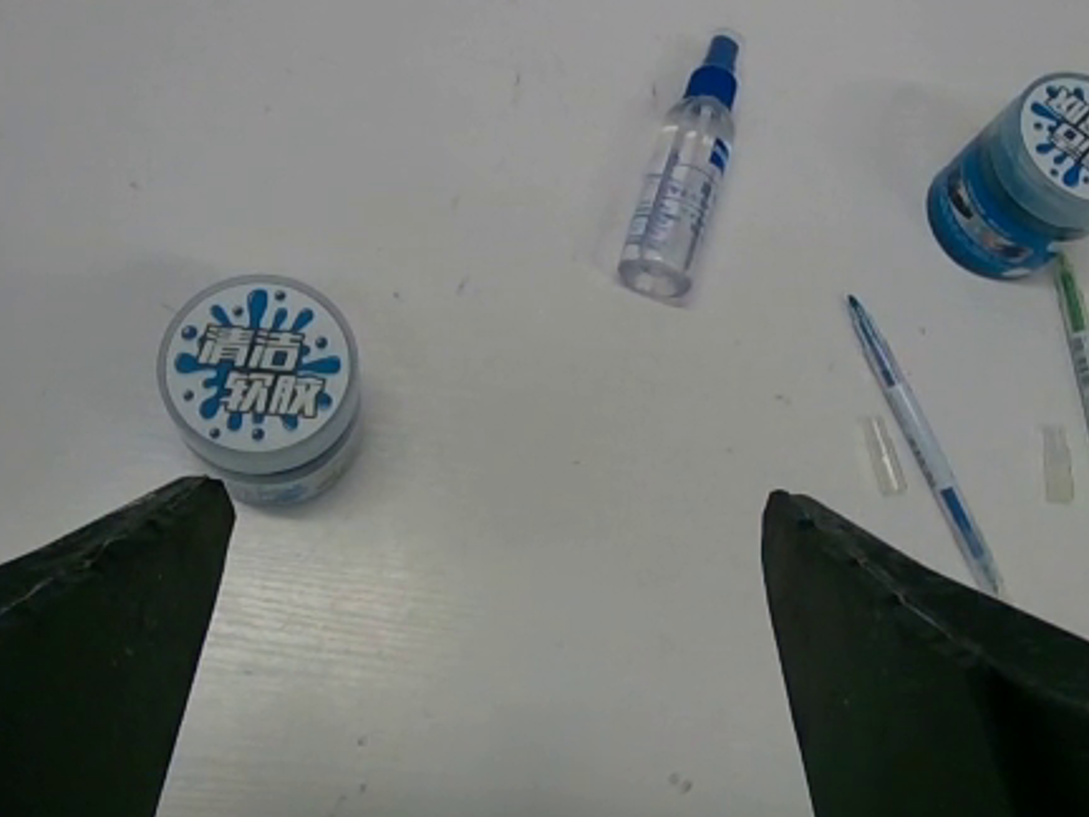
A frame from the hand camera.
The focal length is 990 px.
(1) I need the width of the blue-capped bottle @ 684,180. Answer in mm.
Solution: 31
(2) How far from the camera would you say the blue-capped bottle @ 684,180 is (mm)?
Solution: 410
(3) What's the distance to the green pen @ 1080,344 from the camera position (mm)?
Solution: 446
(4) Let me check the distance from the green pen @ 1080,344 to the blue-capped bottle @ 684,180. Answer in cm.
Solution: 20.0
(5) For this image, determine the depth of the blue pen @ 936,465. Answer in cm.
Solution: 41.8
